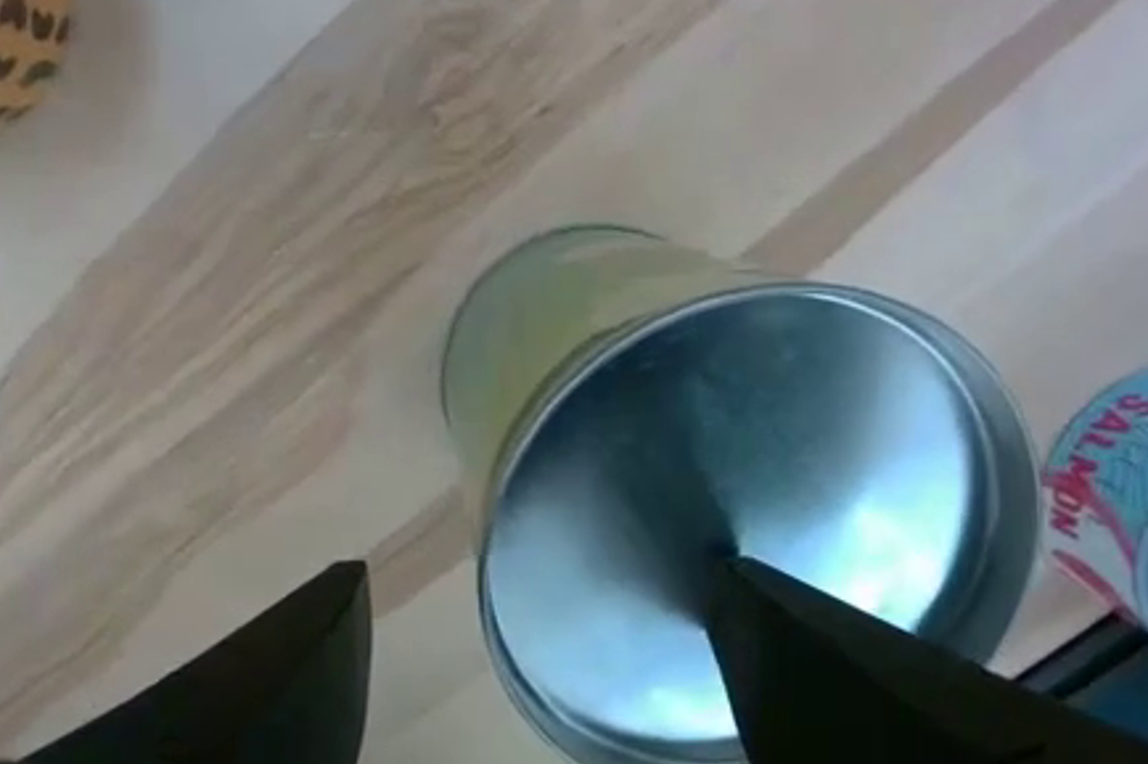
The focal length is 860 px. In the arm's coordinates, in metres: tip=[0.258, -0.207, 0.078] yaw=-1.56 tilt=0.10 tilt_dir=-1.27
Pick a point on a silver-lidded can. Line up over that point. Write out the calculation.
Silver-lidded can: at (747, 535)
Going straight down, the gripper lands at: (537, 584)
Error right in the image ≈ 0.028 m
Error up in the image ≈ 0.007 m
Image right, in the arm's axes = (cos(yaw), sin(yaw)) = (cos(-1.56), sin(-1.56)) = (0.011, -1.000)
Image up, in the arm's axes = (-sin(yaw), cos(yaw)) = (1.000, 0.011)
Move = error right × image right + error up × image up = 0.028 × (0.011, -1.000) + 0.007 × (1.000, 0.011) = (0.007, -0.028) m
New position = tip + move = (0.258, -0.207) + (0.007, -0.028) = (0.265, -0.235) m
Distance to move = √(0.007² + (-0.028)²) = 0.029 m
Lined up to begin with (within 0.02 m)? 0.029 ≥ 0.02, so no
